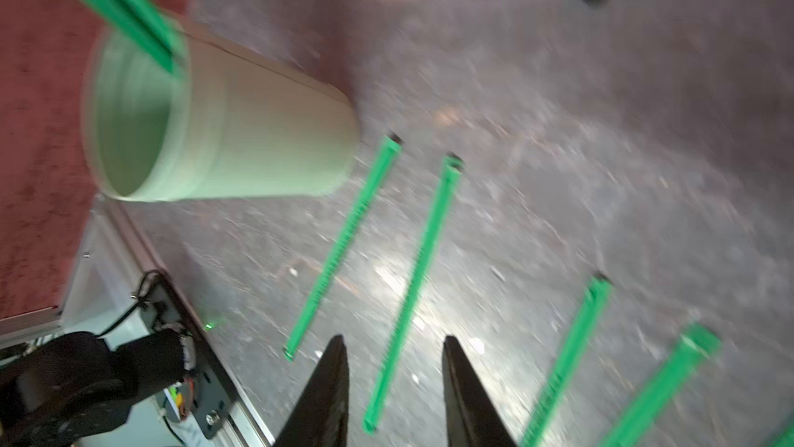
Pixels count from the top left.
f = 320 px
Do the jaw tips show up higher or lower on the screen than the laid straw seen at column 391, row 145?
lower
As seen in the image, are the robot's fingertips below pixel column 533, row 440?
no
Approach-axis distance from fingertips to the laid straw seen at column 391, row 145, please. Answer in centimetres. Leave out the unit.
19.8
